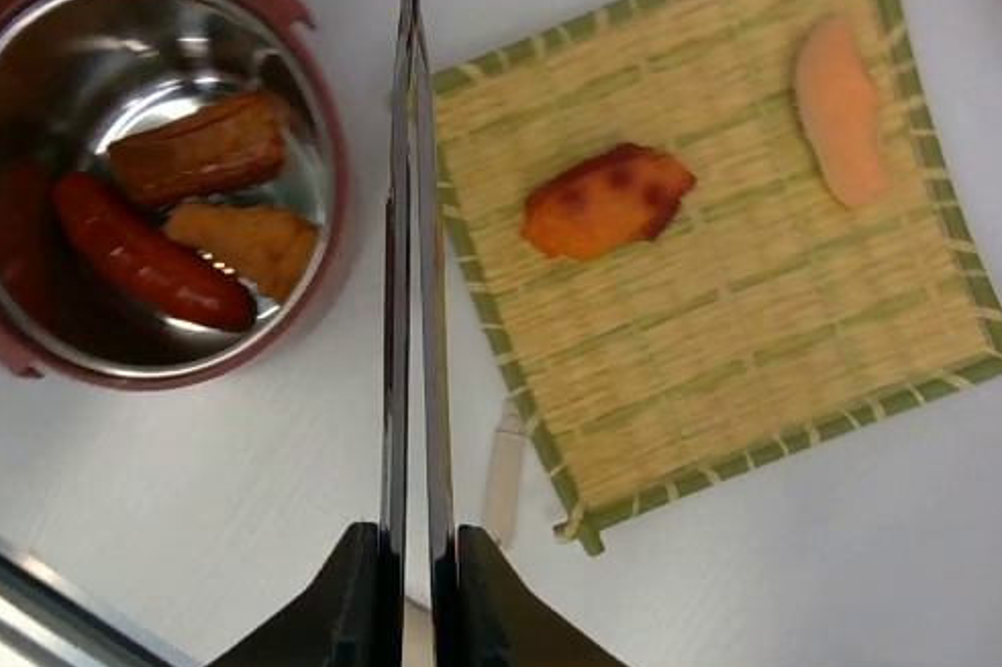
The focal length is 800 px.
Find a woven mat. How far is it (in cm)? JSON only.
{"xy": [727, 311], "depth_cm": 35.7}
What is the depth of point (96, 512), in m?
0.377
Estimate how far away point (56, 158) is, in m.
0.329
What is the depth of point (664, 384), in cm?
35.9
